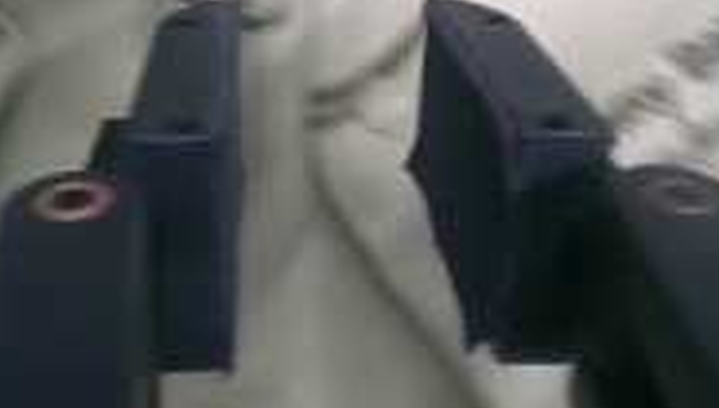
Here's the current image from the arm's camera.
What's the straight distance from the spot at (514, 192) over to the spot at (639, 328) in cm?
1.7
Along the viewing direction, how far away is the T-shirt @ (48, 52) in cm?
11.1
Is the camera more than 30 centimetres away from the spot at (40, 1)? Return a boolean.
False
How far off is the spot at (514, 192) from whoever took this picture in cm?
8.3
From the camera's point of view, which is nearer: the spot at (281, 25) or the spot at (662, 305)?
spot at (662, 305)
